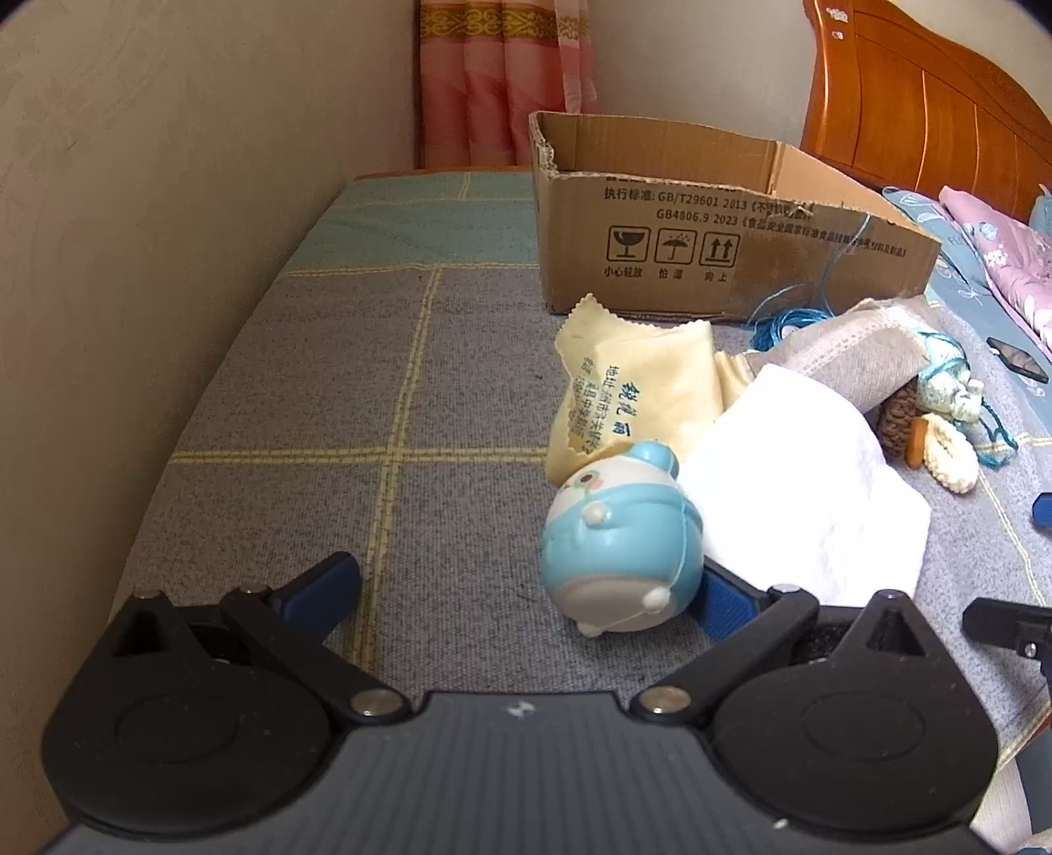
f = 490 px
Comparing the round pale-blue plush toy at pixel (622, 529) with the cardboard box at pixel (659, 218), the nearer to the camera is the round pale-blue plush toy.
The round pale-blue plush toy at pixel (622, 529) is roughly 1.6 inches across.
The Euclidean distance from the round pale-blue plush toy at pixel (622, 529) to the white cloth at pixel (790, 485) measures 3.3 inches.
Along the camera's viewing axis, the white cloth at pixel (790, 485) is 6.0 inches out.
